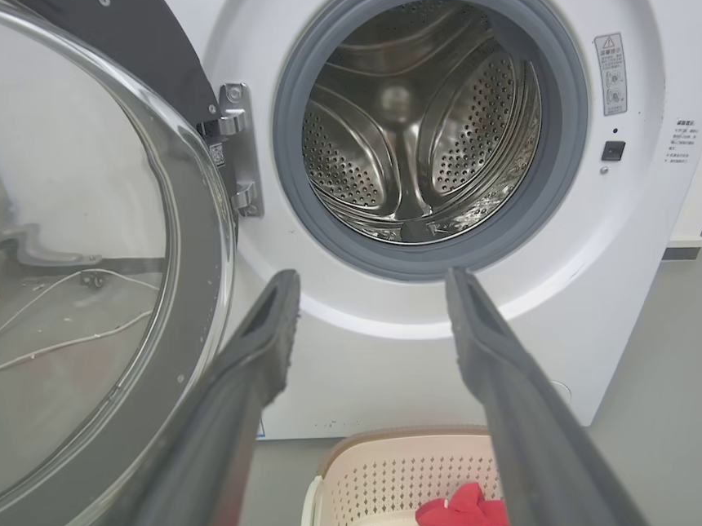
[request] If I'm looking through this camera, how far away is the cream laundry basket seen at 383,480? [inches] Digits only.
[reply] 21.2
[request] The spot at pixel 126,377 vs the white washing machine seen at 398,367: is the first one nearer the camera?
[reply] yes
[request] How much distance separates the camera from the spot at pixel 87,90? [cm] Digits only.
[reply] 24.5
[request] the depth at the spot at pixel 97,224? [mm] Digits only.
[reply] 278
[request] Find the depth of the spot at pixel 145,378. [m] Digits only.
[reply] 0.337
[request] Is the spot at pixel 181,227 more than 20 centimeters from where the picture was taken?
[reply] yes
